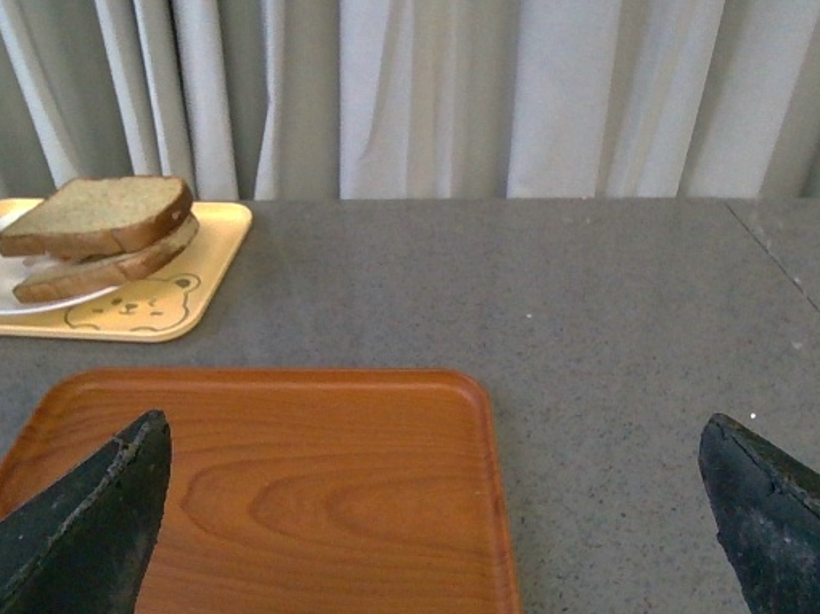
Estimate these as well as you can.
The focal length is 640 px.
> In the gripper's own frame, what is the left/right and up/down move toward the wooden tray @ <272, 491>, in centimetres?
7.4 cm to the left, then 22.5 cm down
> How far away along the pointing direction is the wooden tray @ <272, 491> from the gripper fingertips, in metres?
0.192 m
